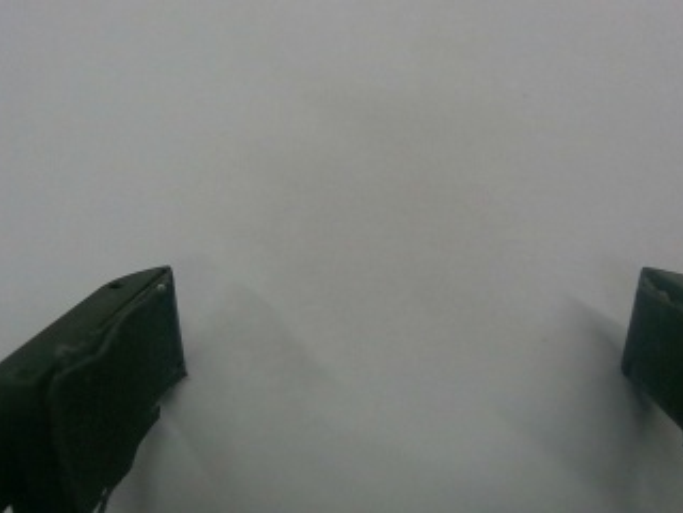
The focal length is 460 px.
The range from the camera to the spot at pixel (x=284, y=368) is 11.6 centimetres.
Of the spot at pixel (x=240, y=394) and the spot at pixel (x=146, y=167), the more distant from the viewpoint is the spot at pixel (x=146, y=167).
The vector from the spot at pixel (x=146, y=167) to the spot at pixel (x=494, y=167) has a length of 10.4 centimetres.
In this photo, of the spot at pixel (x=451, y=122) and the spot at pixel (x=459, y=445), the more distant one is the spot at pixel (x=451, y=122).
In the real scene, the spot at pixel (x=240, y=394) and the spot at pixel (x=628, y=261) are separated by 11.1 centimetres, point to point.
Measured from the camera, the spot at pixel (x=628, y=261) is 12.6 centimetres away.
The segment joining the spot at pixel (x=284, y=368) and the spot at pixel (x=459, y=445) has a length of 4.6 centimetres.
